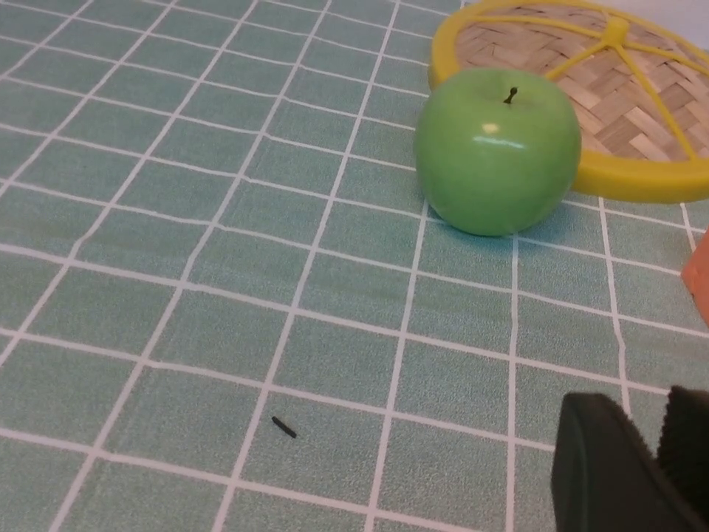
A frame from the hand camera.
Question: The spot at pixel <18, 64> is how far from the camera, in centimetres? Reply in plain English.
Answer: The camera sees the spot at pixel <18, 64> at a depth of 37.9 cm.

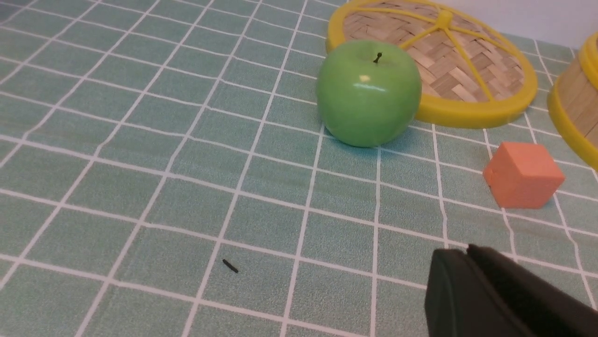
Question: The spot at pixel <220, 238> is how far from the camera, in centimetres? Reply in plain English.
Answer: The camera sees the spot at pixel <220, 238> at a depth of 25.1 cm.

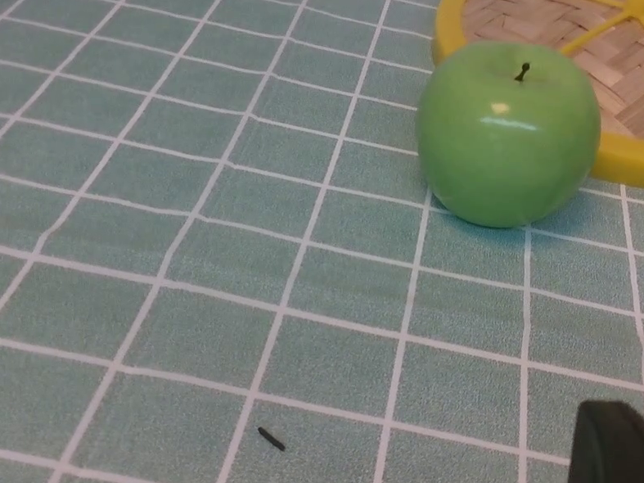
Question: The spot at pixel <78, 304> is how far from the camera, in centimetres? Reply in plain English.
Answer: The camera sees the spot at pixel <78, 304> at a depth of 27.4 cm.

